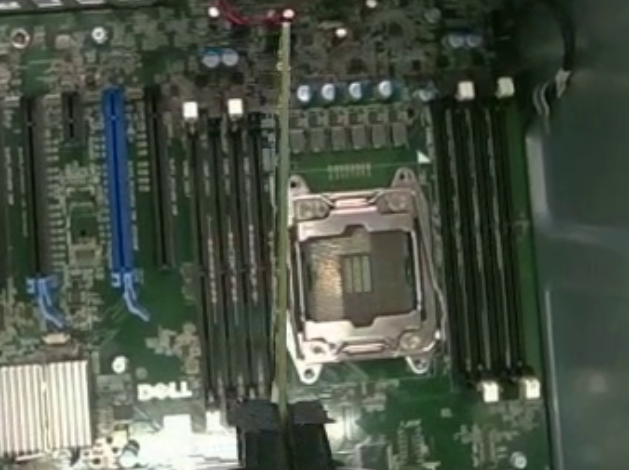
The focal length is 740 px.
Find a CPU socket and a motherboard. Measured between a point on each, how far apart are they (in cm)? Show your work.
CPU socket: pixel (363, 272), depth ≈ 36.5 cm
Motherboard: pixel (82, 156), depth ≈ 36.6 cm
Offset across the image ≈ 15.1 cm
Depth offset = 36.6 - 36.5 = 0.1 cm
Total distance = √(offset across the image² + depth offset²) = √(15.1² + 0.1²) = 15.1 cm
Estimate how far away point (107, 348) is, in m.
0.361
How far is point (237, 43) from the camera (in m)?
0.372
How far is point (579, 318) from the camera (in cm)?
33.0
